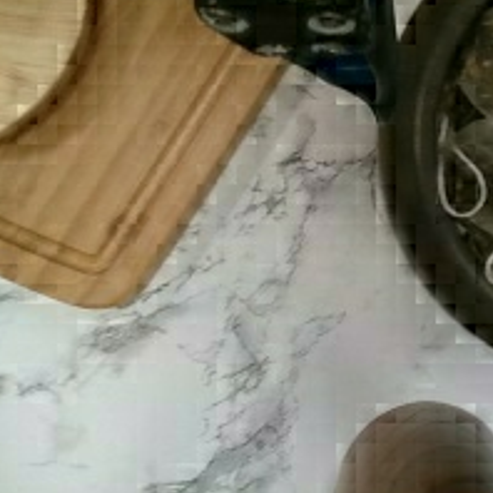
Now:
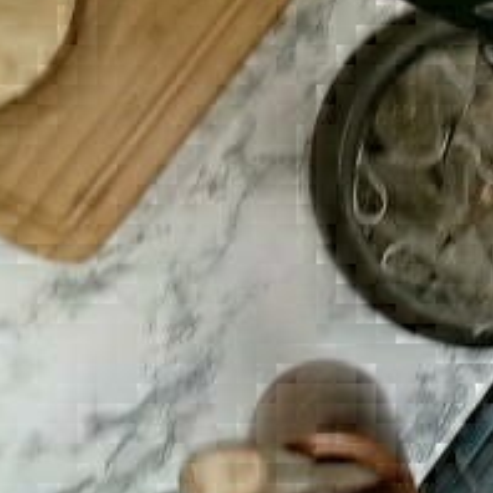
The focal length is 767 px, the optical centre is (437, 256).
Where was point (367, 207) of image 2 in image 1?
[459, 198]
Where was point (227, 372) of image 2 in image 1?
[305, 426]
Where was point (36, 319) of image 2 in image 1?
[76, 377]
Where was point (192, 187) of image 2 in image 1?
[247, 206]
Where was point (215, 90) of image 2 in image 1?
[262, 83]
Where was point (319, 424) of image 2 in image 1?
out of view
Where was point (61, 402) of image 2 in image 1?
[113, 474]
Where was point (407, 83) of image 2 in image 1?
out of view
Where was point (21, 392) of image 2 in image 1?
[66, 465]
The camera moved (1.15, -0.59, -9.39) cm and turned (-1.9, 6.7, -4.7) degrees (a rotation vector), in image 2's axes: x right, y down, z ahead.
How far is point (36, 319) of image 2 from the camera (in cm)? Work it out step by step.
In image 1: (76, 377)
Lens distortion: small
Without the rotation = (76, 377) rotated by (1.9, -6.7, 4.7) degrees = (-47, 323)
Shift in x = -47 − 36 = -83 px
Pixels from centre = -47 − 437 = -484 px
Depth = (focal length × move right − pixels from centre × move ahead) / shift = (767 × 1.15 − (-484) × (-9.39)) / (-83) = (882.05 − 4544.76) / (-83) = -3662.71 / (-83) = 44.1 cm
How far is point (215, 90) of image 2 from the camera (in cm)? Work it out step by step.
In image 1: (262, 83)
Lens distortion: small
Without the rotation = (262, 83) rotated by (1.9, -6.7, 4.7) degrees = (179, 32)
Shift in y = 32 − 90 = -58 px
Pixels from centre = 32 − 256 = -224 px
Depth = (focal length × move down − pixels from centre × move ahead) / shift = (767 × (-0.59) − (-224) × (-9.39)) / (-58) = (-452.53 − 2103.36) / (-58) = -2555.89 / (-58) = 44.1 cm
